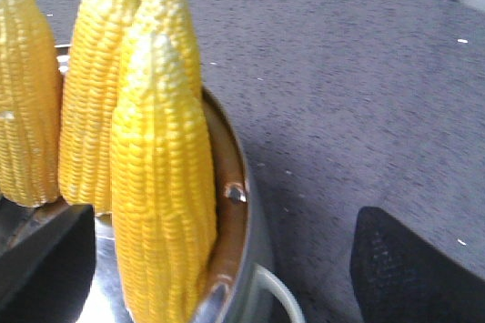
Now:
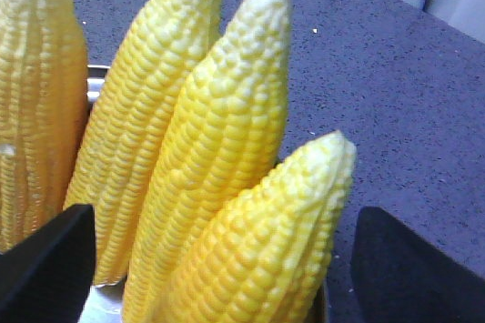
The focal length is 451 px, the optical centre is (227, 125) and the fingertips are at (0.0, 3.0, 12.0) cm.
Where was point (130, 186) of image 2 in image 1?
[104, 129]
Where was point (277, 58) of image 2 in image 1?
[179, 15]
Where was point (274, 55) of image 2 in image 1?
[176, 13]
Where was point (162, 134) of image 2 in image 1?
[117, 84]
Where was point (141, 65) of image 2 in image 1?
[92, 35]
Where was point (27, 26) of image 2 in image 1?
[4, 19]
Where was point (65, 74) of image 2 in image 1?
[39, 51]
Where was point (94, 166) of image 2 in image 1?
[74, 117]
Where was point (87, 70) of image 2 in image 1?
[56, 49]
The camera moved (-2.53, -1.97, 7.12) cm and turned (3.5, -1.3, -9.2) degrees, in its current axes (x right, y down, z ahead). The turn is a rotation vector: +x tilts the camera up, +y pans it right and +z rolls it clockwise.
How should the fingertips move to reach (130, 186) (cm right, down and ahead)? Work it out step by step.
Same point in image 1: (104, 129)
Lens distortion: small
With the camera's turn undone = (104, 129) rotated by (-3.5, 1.3, 9.2) degrees = (113, 138)
Parallax in y = 138 - 186 = -48 px
Pixels from centre = 138 - 125 = 13 px
Depth = (focal length * move down - pixels from centre * move ahead) / parallax = (451 * (-1.97) - 13 * 7.12) / (-48) = (-888.47 - 92.56) / (-48) = -981.03 / (-48) = 20.4 cm
Right of the camera = (x - centre x) * depth / focal length = (130 - 227) * 20.4 / 451 = -4.4 cm
Down from the camera = (y - centre y) * depth / focal length = (186 - 125) * 20.4 / 451 = 2.8 cm
Offset = (right, down, depth) - fingertips = (-4.4, 2.8, 20.4) - (0.0, 3.0, 12.0) = (-4.4, -0.2, 8.4) cm
If I closed now, would that point be between the fingertips? no
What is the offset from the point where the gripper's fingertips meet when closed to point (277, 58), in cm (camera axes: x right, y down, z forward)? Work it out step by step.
Same point in image 1: (179, 15)
Lens distortion: small
With the camera's turn undone = (179, 15) rotated by (-3.5, 1.3, 9.2) degrees = (206, 39)
Parallax in x = 206 - 277 = -71 px
Pixels from centre = 206 - 227 = -21 px
Depth = (focal length * move right - pixels from centre * move ahead) / parallax = (451 * (-2.53) - (-21) * 7.12) / (-71) = (-1141.03 - (-149.52)) / (-71) = -991.51 / (-71) = 14.0 cm
Right of the camera = (x - centre x) * depth / focal length = (277 - 227) * 14.0 / 451 = 1.6 cm
Down from the camera = (y - centre y) * depth / focal length = (58 - 125) * 14.0 / 451 = -2.1 cm
Offset = (right, down, depth) - fingertips = (1.6, -2.1, 14.0) - (0.0, 3.0, 12.0) = (1.6, -5.1, 2.0) cm
If I closed now, would that point be between the fingertips? no
